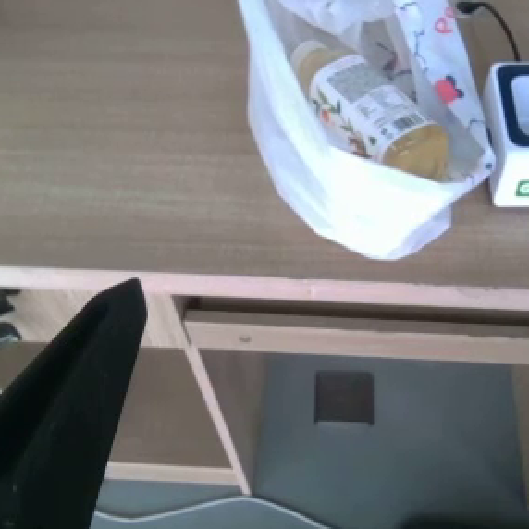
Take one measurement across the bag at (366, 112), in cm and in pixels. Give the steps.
Physical span ≈ 19.1 cm
Edge pixels: (251, 125), (479, 101)
Apparent span = √((479 - 251)² + (125 - 101)²) = 229 px
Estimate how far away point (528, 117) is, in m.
0.49
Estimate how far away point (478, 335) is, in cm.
56.2
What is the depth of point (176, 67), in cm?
61.4
